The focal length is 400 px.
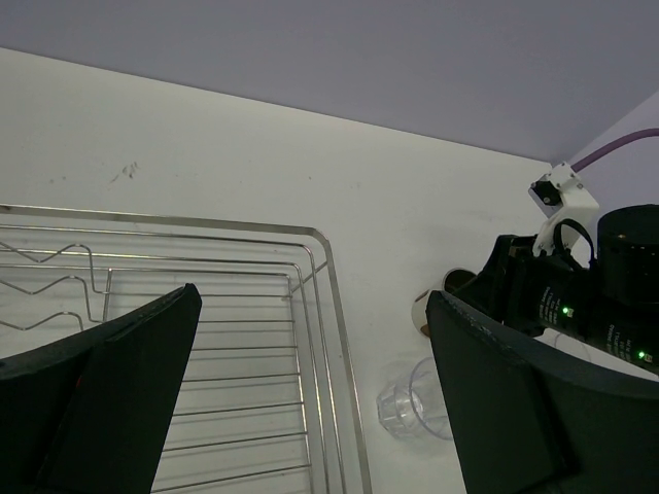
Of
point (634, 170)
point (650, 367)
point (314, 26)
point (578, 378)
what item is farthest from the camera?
point (634, 170)

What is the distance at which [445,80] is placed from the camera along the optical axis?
667 mm

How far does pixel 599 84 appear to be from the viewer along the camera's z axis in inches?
28.61

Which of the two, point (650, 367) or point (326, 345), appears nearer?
point (650, 367)

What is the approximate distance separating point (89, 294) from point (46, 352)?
37.9 cm

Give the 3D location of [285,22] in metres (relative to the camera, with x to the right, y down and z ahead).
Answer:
(-0.057, -0.307, 0.540)

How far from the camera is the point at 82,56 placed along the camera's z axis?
1.772 ft

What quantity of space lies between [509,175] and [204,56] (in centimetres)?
61.5

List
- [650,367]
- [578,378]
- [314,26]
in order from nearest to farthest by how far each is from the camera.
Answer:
[578,378], [650,367], [314,26]

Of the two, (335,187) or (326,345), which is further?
(335,187)

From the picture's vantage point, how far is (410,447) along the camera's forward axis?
0.47 m

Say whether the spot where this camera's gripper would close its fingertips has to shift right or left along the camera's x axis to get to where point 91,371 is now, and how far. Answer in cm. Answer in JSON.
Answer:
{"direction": "left", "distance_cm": 4.3}

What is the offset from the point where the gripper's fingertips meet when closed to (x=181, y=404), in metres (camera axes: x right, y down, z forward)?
(-0.139, 0.137, 0.248)

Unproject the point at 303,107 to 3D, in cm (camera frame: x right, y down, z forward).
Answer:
(-4.1, -23.8, 67.3)

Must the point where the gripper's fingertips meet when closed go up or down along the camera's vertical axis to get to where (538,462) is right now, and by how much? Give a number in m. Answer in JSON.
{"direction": "down", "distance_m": 0.021}

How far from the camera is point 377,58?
0.61 meters

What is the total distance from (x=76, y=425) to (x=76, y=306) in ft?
1.27

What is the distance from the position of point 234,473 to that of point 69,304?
23.5cm

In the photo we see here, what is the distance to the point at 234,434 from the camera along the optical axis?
40.2 centimetres

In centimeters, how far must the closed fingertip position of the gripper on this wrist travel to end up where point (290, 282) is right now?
36.5

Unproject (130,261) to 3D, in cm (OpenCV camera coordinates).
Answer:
(-22.0, 1.4, 44.6)

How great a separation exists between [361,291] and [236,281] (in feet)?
0.55

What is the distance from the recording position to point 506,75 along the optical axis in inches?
26.57

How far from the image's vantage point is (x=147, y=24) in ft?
1.69

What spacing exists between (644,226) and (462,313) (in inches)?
9.22

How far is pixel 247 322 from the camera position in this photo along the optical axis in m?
0.46

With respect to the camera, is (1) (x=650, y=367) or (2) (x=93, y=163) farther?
(2) (x=93, y=163)
